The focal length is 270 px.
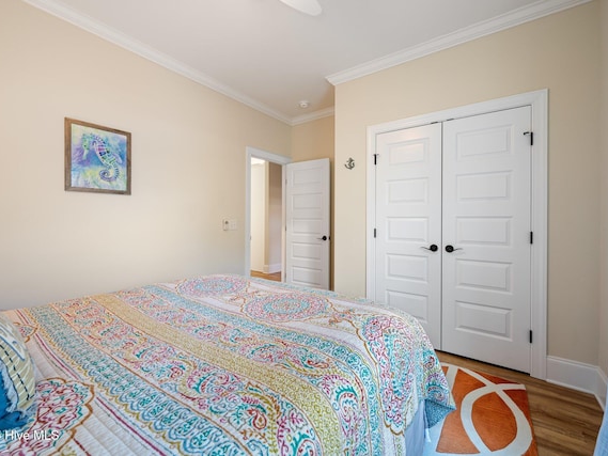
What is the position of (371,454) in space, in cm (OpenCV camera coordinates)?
(21, 72, 84)

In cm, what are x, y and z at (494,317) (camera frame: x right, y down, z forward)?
(159, 75, 223)

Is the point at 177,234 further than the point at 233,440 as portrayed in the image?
Yes

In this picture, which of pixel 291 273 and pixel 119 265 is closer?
pixel 119 265

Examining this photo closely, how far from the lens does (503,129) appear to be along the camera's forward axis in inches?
85.3

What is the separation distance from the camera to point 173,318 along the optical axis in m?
1.28

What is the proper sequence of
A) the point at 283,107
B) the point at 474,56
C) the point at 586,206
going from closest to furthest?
the point at 586,206, the point at 474,56, the point at 283,107

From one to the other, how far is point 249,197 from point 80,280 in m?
1.97

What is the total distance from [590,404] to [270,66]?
3.75m

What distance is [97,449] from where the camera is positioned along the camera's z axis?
549 millimetres

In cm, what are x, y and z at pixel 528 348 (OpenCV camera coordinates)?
(176, 95, 210)

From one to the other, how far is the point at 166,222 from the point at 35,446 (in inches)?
91.4

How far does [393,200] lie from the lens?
106 inches

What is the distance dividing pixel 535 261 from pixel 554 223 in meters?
0.30

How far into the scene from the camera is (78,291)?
2.10 m

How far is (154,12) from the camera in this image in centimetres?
205

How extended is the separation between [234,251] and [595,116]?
344 cm

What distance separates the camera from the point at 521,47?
2090 mm

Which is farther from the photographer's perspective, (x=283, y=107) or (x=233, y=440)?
(x=283, y=107)

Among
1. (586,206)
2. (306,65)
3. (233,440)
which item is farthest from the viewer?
(306,65)

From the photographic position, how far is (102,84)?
2211mm

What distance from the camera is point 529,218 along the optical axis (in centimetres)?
208

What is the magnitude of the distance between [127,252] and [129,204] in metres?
0.43
